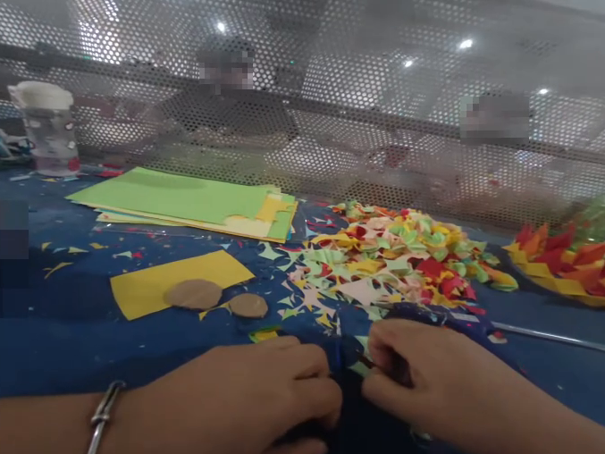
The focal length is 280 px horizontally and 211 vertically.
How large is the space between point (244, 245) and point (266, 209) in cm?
14.0

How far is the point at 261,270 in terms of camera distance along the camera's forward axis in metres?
0.369

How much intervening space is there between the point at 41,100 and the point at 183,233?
0.381 m

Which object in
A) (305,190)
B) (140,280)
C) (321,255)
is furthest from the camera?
(305,190)

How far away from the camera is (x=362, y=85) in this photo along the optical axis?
1.297 meters

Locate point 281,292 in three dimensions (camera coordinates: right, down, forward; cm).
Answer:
(-2.6, 10.0, 33.8)

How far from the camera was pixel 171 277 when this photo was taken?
31.7cm

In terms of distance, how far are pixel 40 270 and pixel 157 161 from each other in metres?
0.446

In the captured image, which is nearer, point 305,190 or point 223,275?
point 223,275

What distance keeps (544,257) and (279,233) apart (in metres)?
0.530

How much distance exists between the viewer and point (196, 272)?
33.2cm

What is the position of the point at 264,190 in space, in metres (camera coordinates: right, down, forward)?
(-0.083, -0.107, 0.604)

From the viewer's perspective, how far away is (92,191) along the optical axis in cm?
45.0

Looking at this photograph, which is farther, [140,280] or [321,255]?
[321,255]

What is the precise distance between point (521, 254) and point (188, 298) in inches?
22.39

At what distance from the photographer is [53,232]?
342 millimetres

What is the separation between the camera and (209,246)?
15.43 inches

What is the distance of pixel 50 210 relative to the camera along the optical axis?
382 millimetres

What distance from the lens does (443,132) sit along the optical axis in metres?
1.428

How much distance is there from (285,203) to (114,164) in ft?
1.359

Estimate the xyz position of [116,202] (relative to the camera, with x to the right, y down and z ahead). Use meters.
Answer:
(-0.301, -0.051, 0.433)

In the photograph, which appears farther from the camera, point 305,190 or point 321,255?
point 305,190

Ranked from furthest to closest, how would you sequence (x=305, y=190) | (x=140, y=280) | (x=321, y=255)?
(x=305, y=190) > (x=321, y=255) > (x=140, y=280)
